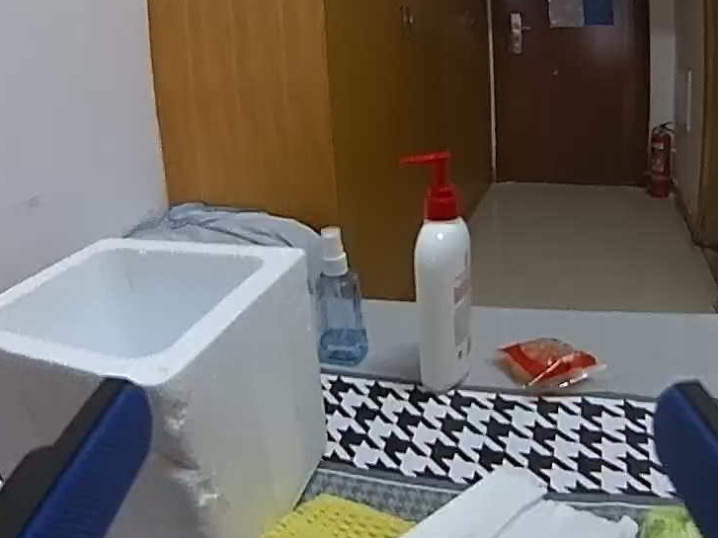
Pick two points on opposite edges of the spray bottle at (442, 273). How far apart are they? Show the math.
Actual size ≈ 19.7 cm
Edge pixels: (432, 153), (452, 386)
Apparent size = √((452 - 432)² + (386 - 153)²) = 234 px
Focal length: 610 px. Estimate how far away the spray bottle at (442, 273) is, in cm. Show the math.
Depth = focal length × actual size / apparent size = 610 × 19.7 / 234 = 51.4 cm
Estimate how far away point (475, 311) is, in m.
0.647
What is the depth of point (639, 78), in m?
3.638
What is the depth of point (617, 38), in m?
3.612
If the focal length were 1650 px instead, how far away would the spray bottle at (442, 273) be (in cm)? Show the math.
Depth = focal length × actual size / apparent size = 1650 × 19.7 / 234 = 138.9 cm
